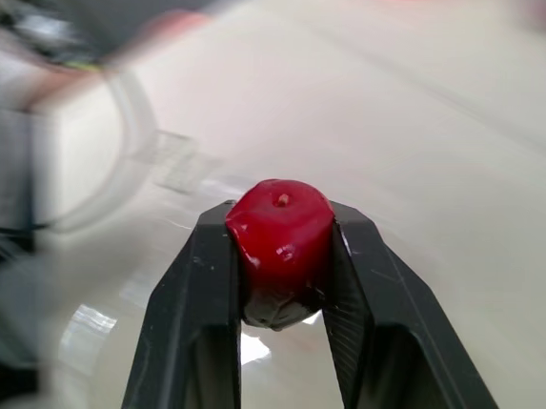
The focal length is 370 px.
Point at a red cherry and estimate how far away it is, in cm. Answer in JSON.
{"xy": [279, 246], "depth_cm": 7.0}
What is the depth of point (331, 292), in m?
0.07
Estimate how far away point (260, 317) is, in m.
0.08
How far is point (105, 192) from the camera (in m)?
0.41
